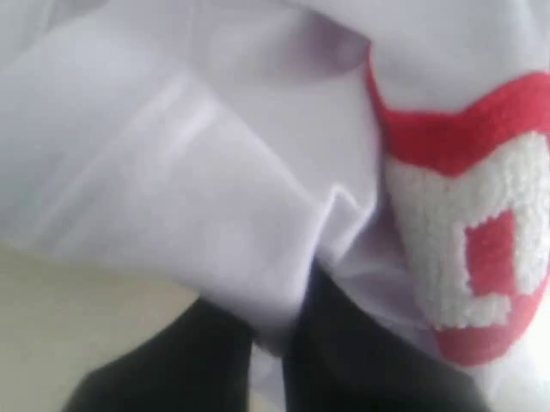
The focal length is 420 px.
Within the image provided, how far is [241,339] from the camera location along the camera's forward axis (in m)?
0.07

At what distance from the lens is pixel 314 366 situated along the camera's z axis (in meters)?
0.06

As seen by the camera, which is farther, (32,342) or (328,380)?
(32,342)

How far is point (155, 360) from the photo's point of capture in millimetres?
61

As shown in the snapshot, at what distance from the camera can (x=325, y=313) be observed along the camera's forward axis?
3.15 inches

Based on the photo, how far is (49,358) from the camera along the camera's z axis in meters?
0.15

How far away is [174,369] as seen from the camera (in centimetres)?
5.8

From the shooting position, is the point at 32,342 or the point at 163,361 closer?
the point at 163,361

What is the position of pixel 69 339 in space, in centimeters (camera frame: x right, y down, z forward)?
(-7.4, 5.5, 15.4)

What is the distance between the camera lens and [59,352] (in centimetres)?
15.3

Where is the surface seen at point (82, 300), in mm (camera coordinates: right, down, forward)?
(-70, 42, 157)

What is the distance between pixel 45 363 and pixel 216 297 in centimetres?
10.2

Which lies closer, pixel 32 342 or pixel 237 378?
pixel 237 378

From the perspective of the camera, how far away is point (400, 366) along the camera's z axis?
0.201 ft

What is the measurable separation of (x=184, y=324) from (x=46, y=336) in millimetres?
104

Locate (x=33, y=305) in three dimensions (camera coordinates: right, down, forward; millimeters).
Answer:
(-84, 42, 150)

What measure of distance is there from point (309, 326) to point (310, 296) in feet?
0.04

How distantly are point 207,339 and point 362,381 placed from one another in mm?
26

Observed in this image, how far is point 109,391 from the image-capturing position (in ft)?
0.16

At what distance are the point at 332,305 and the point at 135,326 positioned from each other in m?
0.11
